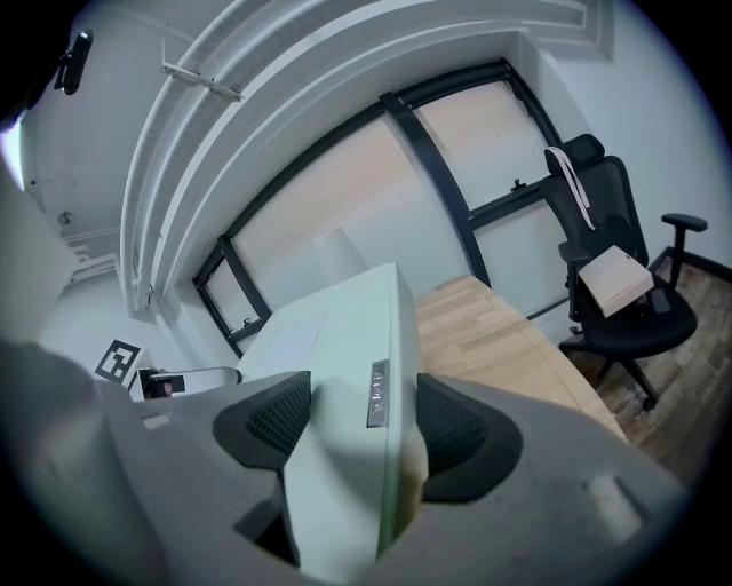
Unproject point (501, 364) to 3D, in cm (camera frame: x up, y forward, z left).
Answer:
(-12.6, 23.9, -23.4)

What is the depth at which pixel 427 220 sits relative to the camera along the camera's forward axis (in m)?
0.906

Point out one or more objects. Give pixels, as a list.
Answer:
- folder [343,333]

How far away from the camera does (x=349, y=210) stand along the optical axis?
0.992 meters

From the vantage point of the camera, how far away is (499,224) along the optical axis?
2.612 feet

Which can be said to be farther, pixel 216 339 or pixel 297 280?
pixel 216 339

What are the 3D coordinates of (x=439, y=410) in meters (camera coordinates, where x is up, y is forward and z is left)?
(-0.053, 0.065, -0.033)

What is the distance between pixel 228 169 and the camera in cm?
74.2

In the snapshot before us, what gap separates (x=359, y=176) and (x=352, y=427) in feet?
3.664

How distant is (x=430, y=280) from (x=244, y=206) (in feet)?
4.706

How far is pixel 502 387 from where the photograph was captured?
20.2 centimetres

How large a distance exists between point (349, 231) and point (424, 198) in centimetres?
48.4

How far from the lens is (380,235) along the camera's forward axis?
0.998 metres

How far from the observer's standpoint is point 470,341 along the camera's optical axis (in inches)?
13.03

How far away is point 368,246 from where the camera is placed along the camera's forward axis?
1.039 meters

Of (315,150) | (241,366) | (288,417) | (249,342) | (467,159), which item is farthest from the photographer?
(249,342)

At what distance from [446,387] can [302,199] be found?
1.251 m

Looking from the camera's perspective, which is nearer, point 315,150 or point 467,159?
point 467,159
